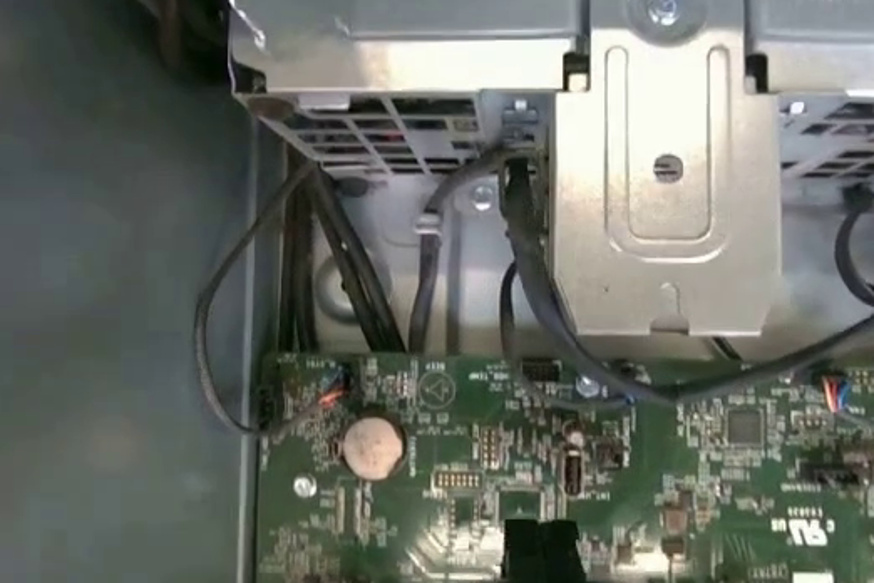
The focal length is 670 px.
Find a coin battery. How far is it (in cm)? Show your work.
Position in the image: (374, 448)
Edge pixels: (350, 469), (395, 424)
Size in the image = sqrt((395 - 350)^2 + (469 - 424)^2) = 64 px
Actual size: about 2.1 cm
Depth = focal length * actual size / size in the image = 670 * 2.1 / 64 = 22.0 cm
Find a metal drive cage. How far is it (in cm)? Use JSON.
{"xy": [663, 128], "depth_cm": 14.2}
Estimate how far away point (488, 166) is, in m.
0.20
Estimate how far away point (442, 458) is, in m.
0.22
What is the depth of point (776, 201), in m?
0.14
